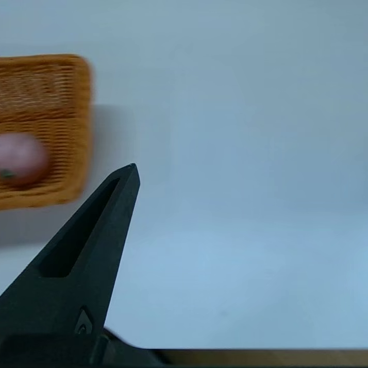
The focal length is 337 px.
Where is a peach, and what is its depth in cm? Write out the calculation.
Position in the image: (14, 159)
Edge pixels: (0, 179), (34, 136)
Apparent size = √((34 - 0)² + (179 - 136)²) = 55 px
Actual size ≈ 6.2 cm
Distance = focal length · actual size / apparent size = 337 · 6.2 / 55 = 38.0 cm
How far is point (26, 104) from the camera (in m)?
0.423
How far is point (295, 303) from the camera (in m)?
0.401
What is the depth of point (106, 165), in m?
0.434
